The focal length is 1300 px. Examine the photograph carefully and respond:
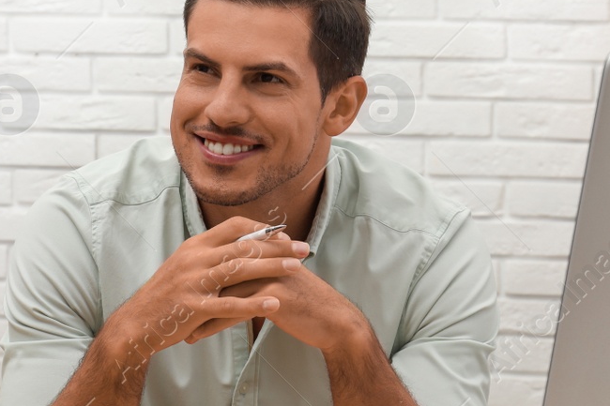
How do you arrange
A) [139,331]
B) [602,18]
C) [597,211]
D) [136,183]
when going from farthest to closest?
[602,18]
[136,183]
[139,331]
[597,211]

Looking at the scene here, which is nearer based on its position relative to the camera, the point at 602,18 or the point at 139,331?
the point at 139,331

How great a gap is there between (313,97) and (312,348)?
0.33 m

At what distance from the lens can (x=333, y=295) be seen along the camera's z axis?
1.47 m

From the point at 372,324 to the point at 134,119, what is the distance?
3.28 ft

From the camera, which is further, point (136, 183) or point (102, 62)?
point (102, 62)

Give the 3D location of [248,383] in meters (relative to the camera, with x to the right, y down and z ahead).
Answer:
(-0.07, 0.22, 1.61)

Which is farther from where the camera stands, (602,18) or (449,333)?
(602,18)

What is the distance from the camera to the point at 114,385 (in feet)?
4.72

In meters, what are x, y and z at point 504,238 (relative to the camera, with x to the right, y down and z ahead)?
(0.38, 0.07, 2.52)

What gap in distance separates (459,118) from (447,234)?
0.83m

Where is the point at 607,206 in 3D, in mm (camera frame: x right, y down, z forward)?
(183, 3, 813)

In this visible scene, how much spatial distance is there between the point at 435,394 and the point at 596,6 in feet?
3.81

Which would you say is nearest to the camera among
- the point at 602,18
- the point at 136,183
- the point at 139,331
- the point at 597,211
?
the point at 597,211

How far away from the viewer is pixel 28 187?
2.53m

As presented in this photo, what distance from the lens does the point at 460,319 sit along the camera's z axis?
5.44 feet

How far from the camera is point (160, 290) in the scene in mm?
1410

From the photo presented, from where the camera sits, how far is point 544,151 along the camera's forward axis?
8.25 ft

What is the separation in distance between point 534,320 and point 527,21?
562 millimetres

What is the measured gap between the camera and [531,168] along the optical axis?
2517mm

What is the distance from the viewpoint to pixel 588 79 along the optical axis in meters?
2.51

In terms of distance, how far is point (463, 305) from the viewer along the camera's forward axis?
166 cm

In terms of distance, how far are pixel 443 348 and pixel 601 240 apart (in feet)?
2.71
